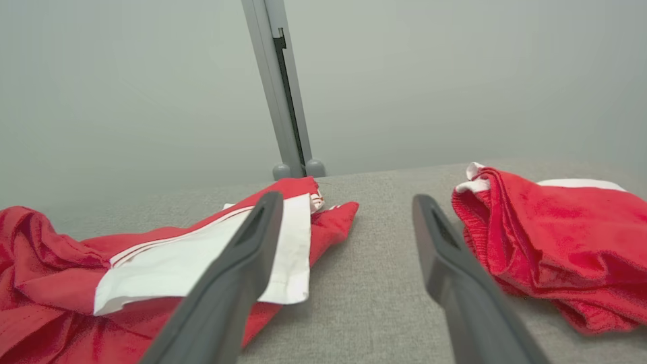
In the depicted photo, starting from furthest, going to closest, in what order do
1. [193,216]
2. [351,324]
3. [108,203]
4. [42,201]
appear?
[42,201], [108,203], [193,216], [351,324]

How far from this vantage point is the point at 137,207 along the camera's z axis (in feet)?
1.33

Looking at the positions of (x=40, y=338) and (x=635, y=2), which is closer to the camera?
(x=40, y=338)

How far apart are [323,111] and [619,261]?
0.53 meters

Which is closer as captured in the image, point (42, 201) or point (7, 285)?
point (7, 285)

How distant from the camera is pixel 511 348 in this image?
0.192ft

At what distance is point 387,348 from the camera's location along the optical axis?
0.19 metres

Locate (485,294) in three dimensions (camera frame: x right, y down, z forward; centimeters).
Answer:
(3.5, 2.5, 6.8)

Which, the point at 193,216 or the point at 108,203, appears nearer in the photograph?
the point at 193,216

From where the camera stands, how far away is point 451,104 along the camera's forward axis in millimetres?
601

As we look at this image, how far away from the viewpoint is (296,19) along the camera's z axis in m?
0.56

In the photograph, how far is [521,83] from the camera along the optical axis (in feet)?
1.86

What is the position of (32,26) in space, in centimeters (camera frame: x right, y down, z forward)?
(-51.7, -27.6, 60.2)

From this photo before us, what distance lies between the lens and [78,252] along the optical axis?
0.26 metres

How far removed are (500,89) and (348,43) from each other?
0.29 m

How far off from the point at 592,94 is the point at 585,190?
452 mm

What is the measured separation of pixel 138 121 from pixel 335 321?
63.2 centimetres

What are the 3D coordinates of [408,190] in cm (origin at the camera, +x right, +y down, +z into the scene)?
(9.0, 0.9, 34.0)

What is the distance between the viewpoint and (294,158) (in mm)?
690

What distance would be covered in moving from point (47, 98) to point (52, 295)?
0.63m

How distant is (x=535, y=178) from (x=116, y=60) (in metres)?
0.70

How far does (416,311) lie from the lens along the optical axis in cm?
20.7

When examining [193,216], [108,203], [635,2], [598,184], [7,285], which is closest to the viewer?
[7,285]
